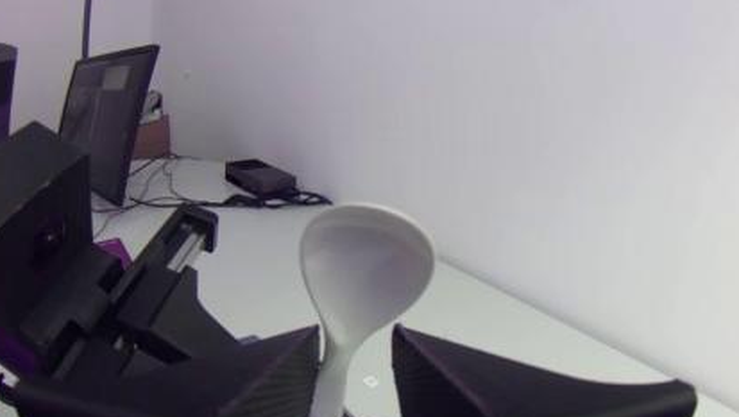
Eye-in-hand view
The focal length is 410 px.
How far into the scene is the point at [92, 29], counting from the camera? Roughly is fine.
About 1931 mm
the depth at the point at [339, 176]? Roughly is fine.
About 1079 mm
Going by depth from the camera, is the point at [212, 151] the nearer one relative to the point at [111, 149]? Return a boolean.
False
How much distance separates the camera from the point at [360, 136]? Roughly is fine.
About 998 mm
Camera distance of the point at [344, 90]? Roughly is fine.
About 1008 mm
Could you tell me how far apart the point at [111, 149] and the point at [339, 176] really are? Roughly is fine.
About 593 mm
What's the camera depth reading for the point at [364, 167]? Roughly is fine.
About 1008 mm
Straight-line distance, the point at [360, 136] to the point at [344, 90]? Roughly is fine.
About 131 mm
